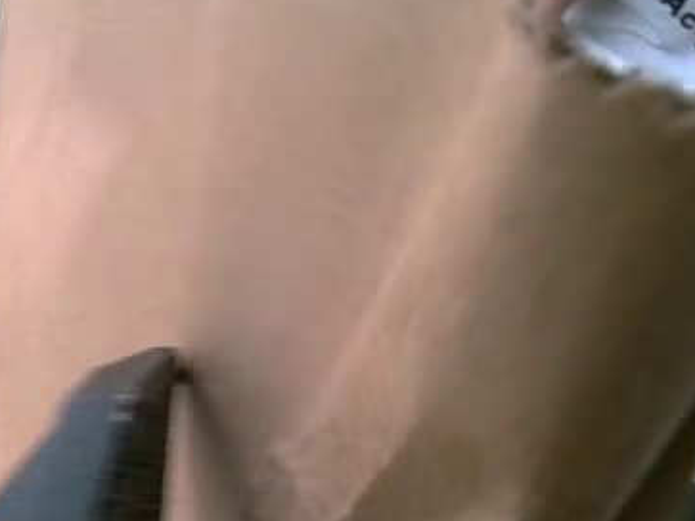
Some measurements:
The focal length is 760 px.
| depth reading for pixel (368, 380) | 6.8 cm |
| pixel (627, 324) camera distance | 6.6 cm |
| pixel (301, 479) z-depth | 7.4 cm |
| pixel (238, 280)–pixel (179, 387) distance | 1.9 cm |
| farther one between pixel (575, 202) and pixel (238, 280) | pixel (238, 280) |
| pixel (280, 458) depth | 7.8 cm |
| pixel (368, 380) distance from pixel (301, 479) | 1.4 cm |
